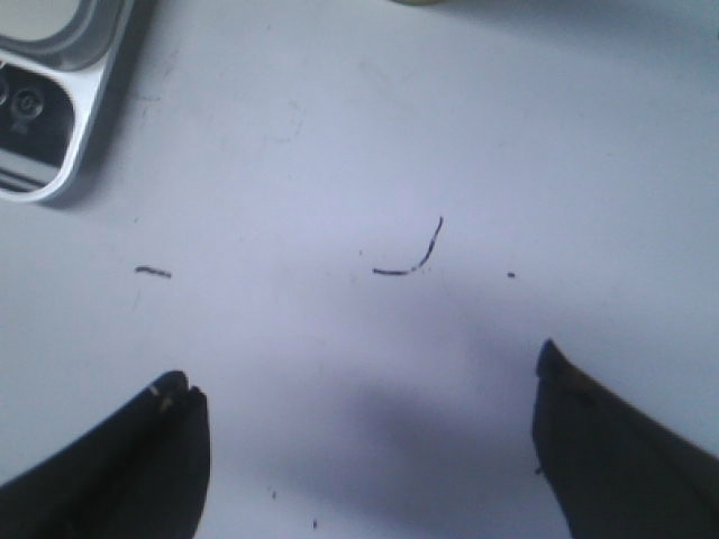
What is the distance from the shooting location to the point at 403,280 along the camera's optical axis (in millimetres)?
232

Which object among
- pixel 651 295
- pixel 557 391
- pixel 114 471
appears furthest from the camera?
pixel 651 295

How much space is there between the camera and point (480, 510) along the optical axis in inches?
9.00

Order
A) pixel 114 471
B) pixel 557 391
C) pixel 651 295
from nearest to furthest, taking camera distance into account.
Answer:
1. pixel 114 471
2. pixel 557 391
3. pixel 651 295

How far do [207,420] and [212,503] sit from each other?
13.7cm

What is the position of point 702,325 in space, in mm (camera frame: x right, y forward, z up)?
(141, 228, -28)

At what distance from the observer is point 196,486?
11.0 centimetres

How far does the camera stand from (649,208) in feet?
0.751

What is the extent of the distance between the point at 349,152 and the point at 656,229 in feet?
0.427

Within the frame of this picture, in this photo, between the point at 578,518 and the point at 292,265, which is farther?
the point at 292,265

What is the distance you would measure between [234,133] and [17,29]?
83 mm

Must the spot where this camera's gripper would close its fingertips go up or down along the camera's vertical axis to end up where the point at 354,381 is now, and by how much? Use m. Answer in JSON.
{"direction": "down", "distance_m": 0.020}

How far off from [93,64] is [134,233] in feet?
0.221

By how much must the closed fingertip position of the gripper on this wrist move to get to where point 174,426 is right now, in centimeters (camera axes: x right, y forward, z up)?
(-3.5, -1.7, 0.2)

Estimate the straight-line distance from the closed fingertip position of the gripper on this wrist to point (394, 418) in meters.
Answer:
0.120

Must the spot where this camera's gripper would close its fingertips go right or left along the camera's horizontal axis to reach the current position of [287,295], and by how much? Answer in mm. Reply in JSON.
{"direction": "left", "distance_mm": 32}

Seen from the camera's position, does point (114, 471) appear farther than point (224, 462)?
No

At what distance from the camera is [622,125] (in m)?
0.229

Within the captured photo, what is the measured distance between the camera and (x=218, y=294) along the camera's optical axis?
0.234m

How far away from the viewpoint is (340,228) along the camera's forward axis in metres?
0.233

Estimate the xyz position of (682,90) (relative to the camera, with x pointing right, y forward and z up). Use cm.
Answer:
(13.4, 22.9, 6.8)

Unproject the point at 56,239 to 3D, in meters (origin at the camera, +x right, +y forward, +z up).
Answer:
(-0.126, 0.235, 0.007)

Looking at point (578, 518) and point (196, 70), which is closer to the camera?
point (578, 518)

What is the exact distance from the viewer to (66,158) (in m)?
0.214

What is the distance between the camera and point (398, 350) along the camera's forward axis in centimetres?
23.1

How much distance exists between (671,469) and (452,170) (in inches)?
6.71
